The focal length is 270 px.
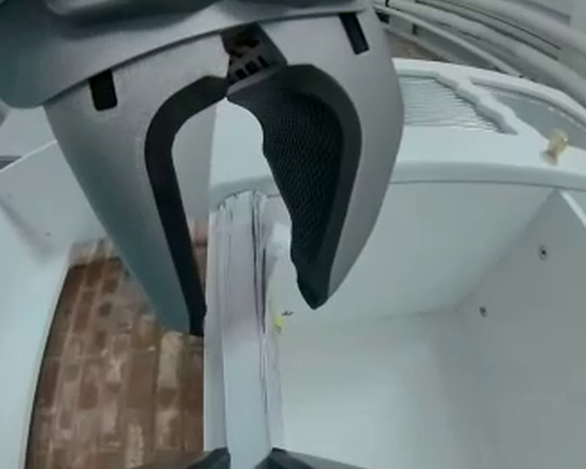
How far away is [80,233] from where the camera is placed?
528 millimetres

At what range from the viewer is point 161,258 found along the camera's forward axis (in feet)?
0.317

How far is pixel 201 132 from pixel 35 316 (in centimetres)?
48.6

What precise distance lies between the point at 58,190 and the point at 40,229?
0.454 ft

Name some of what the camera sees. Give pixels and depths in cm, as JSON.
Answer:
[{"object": "thin white soft-cover book", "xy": [238, 386], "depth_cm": 9.4}]

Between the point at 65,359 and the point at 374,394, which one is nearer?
the point at 374,394

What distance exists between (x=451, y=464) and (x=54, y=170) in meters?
0.799

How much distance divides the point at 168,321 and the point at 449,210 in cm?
24.1

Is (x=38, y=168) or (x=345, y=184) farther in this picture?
(x=38, y=168)

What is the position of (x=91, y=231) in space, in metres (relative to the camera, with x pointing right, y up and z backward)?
(-0.455, 0.030, -0.534)

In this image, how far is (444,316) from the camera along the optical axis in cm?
39.3

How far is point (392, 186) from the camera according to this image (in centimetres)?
21.2

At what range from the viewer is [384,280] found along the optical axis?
31.2 cm

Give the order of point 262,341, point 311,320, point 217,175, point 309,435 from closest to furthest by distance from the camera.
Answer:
point 262,341
point 217,175
point 309,435
point 311,320

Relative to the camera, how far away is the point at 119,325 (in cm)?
47.1

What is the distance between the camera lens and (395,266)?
294mm

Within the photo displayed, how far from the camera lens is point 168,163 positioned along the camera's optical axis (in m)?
0.095

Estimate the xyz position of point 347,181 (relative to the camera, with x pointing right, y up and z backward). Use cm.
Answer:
(2.3, 2.3, -11.9)
